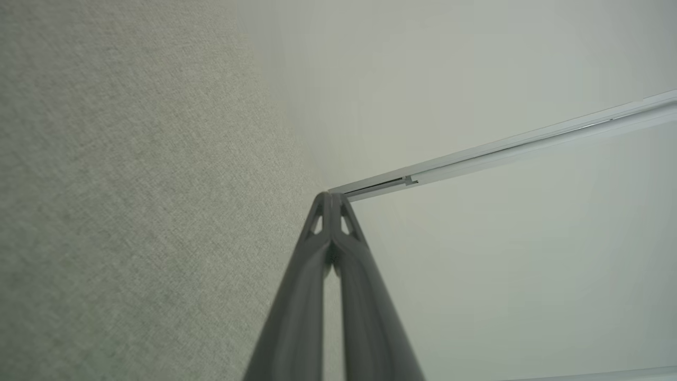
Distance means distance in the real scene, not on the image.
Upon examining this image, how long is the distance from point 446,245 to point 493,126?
1.121ft

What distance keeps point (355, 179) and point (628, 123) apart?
62.6 cm

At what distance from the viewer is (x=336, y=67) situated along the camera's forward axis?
2.019 ft

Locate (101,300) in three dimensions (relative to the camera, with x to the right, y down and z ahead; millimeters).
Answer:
(-112, 56, 117)

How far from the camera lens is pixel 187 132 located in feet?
0.626

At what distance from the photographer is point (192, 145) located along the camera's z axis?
0.629 ft

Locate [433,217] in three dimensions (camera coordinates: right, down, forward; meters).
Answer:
(0.275, 0.097, 0.744)

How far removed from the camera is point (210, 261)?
17.8 centimetres

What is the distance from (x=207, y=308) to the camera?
0.165 metres

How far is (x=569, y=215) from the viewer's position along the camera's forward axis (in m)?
0.595

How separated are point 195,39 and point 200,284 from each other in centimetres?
21.1

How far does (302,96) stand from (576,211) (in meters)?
0.714

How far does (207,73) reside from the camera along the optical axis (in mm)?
232

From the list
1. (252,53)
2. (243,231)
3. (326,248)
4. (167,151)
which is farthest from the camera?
(252,53)

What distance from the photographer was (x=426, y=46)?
569 mm

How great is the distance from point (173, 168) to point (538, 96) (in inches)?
28.48

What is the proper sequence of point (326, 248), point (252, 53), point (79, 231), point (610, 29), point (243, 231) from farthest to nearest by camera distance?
point (610, 29) > point (252, 53) > point (243, 231) > point (79, 231) > point (326, 248)

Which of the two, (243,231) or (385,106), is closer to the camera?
(243,231)

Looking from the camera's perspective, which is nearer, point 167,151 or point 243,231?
point 167,151

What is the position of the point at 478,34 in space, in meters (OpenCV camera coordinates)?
(0.300, -0.318, 0.541)

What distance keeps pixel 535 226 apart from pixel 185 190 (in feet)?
2.469

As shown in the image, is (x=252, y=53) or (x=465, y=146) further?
(x=465, y=146)

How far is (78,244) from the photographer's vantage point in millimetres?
115
